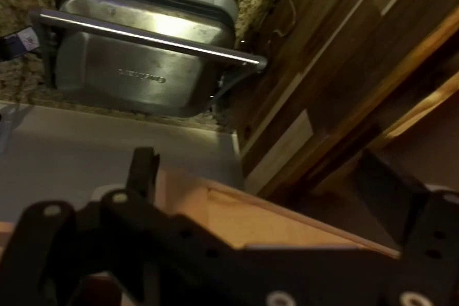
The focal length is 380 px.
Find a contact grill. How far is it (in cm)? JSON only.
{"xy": [144, 69], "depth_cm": 59.3}
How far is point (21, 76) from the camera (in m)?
0.738
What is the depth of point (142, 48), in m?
0.555
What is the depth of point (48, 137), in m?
0.752
